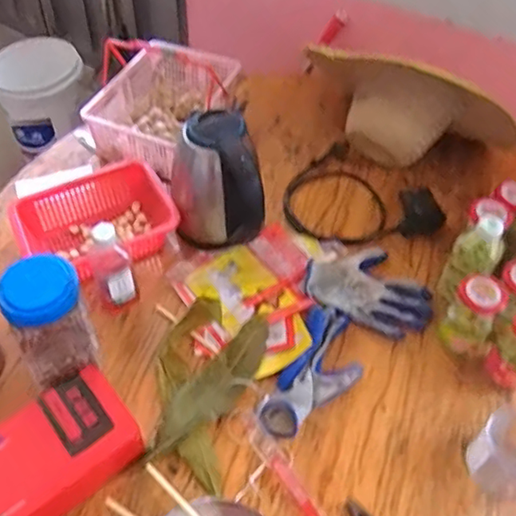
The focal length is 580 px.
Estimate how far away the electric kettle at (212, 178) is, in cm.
93.0
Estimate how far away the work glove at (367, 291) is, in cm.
91.1
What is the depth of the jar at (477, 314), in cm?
81.1
